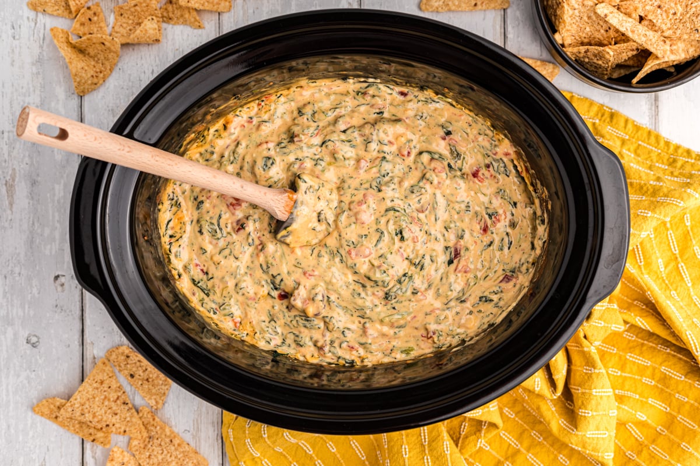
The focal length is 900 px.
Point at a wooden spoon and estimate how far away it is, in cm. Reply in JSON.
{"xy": [193, 173], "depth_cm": 49.6}
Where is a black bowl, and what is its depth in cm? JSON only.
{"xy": [326, 387], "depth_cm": 57.4}
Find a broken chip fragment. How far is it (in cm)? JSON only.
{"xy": [87, 58], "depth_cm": 62.3}
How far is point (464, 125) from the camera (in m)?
0.588
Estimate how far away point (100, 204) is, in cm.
53.9
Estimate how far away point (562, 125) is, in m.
0.536
